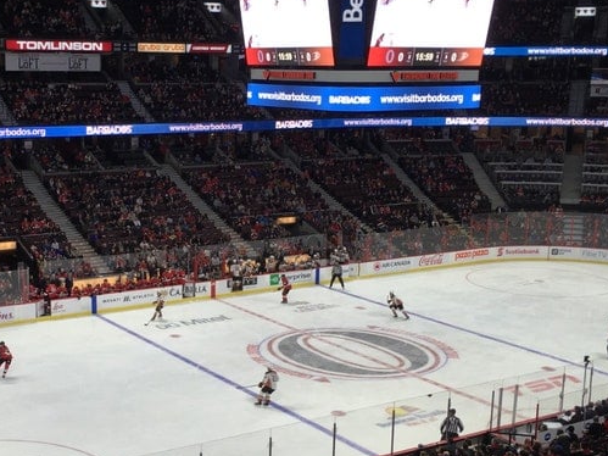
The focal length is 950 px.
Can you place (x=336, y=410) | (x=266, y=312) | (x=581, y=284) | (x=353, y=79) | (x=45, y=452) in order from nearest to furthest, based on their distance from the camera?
1. (x=45, y=452)
2. (x=336, y=410)
3. (x=353, y=79)
4. (x=266, y=312)
5. (x=581, y=284)

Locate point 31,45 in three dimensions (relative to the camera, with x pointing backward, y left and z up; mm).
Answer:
(-44685, 13011, 8703)

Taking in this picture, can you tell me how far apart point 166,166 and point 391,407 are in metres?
27.2

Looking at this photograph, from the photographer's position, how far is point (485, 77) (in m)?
62.5

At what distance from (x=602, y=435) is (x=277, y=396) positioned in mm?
9495

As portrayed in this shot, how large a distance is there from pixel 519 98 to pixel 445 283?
21.3m

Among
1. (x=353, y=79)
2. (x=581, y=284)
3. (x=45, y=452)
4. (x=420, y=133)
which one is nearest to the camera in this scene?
(x=45, y=452)

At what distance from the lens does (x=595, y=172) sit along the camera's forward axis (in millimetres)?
57386

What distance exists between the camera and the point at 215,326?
33177 millimetres

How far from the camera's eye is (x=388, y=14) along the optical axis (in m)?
28.2

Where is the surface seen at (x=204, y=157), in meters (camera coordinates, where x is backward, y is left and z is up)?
(-49.62, 5.24, 3.66)

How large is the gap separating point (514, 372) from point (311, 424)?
797 centimetres

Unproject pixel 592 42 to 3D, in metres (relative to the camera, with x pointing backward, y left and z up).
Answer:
(-57.42, -16.49, 10.62)

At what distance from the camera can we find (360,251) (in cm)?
4298

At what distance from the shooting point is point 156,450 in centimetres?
2068

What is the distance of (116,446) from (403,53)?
1480cm

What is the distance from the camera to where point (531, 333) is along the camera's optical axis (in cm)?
3281

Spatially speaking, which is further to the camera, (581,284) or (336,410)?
(581,284)

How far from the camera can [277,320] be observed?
3442 centimetres

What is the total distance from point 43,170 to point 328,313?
16.0 m

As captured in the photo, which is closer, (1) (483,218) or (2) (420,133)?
(1) (483,218)

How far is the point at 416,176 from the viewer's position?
54.6 m
